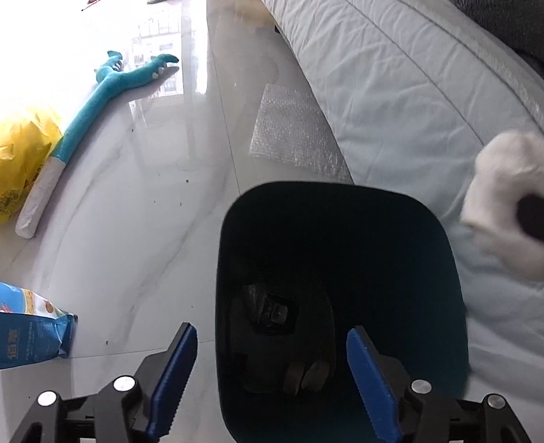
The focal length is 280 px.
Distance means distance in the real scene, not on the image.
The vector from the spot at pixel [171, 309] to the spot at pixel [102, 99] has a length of 22.2 inches.
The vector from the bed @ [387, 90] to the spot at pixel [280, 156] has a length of 13.7 inches.
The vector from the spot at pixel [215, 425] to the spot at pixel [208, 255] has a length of 11.5 inches.
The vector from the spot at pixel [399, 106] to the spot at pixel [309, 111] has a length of 18.0 inches.
